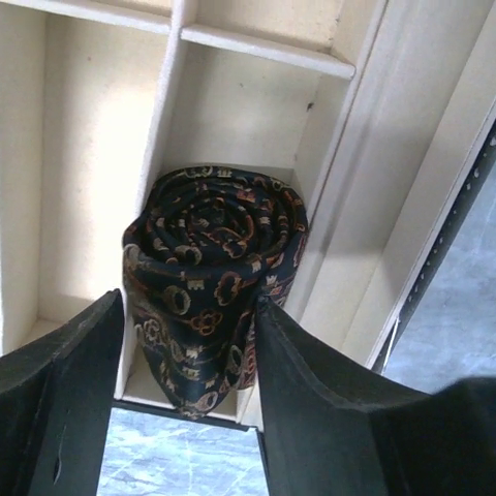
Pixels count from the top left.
* **gripper tip distance to the fabric at x=216, y=235:** 2.5 centimetres
